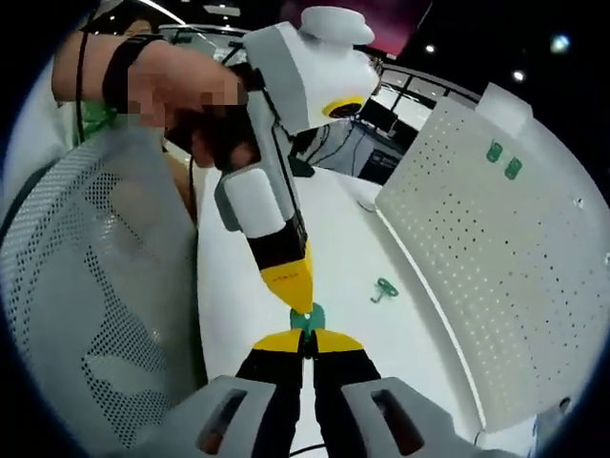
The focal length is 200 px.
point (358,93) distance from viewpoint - 8.7cm
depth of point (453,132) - 31.1cm
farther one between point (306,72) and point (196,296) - point (196,296)
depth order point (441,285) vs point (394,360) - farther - point (441,285)
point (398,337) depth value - 26.5cm
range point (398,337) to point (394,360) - 4.3cm
